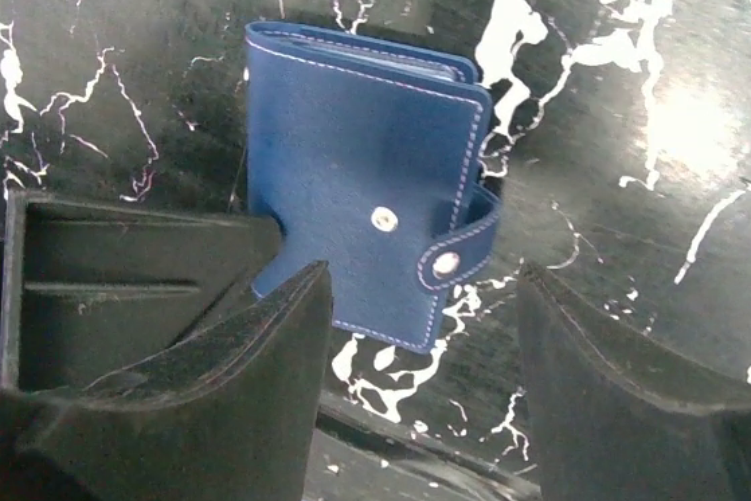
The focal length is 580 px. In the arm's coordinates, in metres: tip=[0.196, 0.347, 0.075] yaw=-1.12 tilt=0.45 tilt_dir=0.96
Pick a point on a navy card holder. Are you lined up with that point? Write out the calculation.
Navy card holder: pixel (367, 106)
Where the gripper would land: (431, 197)
Gap right in the picture ≈ -0.019 m
Gap up in the picture ≈ 0.028 m
Picture right, in the arm's axes = (cos(yaw), sin(yaw)) = (cos(-1.12), sin(-1.12)) = (0.436, -0.900)
Picture up, in the arm's axes = (-sin(yaw), cos(yaw)) = (0.900, 0.436)
Move = gap right × picture right + gap up × picture up = -0.019 × (0.436, -0.900) + 0.028 × (0.900, 0.436) = (0.017, 0.029) m
Target = tip + move = (0.196, 0.347) + (0.017, 0.029) = (0.213, 0.376) m
Distance to move = √(0.017² + 0.029²) = 0.034 m
Lined up (within 0.02 m)? 0.034 ≥ 0.02, so no
